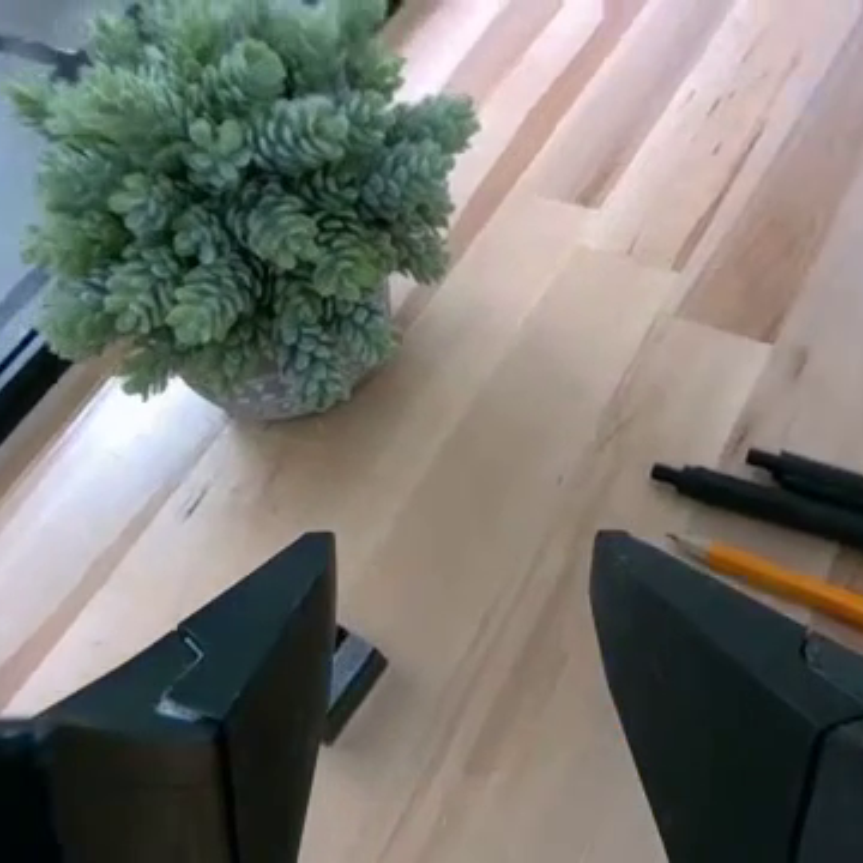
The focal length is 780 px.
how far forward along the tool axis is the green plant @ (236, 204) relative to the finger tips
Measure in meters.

0.136 meters

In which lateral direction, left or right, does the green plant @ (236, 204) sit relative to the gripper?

Left

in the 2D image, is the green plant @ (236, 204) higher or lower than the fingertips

Higher

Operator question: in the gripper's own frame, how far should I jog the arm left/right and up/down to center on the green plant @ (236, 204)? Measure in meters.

Left by 0.060 meters, up by 0.042 meters

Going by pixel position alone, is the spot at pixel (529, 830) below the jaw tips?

Yes

